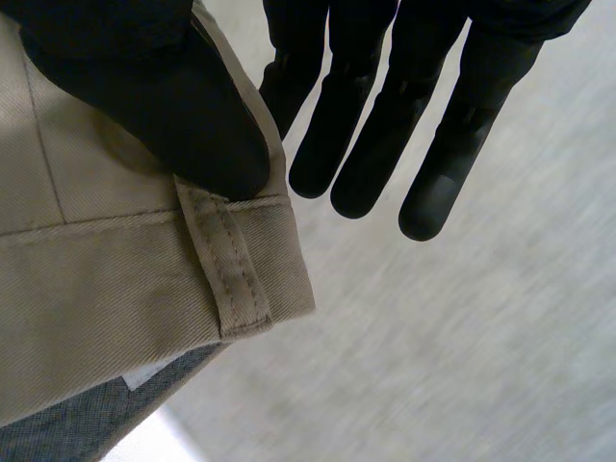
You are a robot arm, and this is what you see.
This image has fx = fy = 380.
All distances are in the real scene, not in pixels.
Question: how far apart point column 331, row 427 and point column 262, row 36
Answer: approx 0.682 m

Question: Can you measure point column 355, row 377 to point column 484, row 443?
Answer: Roughly 0.219 m.

Question: Length of the straight line joining point column 612, row 101 and point column 378, row 367?
Answer: That's roughly 0.565 m.

Question: distance camera point column 262, row 36
Answer: Estimated at 0.677 m.

Question: I want to know how far point column 484, row 443 is from the camera.
Answer: Roughly 0.583 m from the viewpoint.

Question: What's the depth of point column 612, row 101 in this frame?
Answer: 0.598 m.

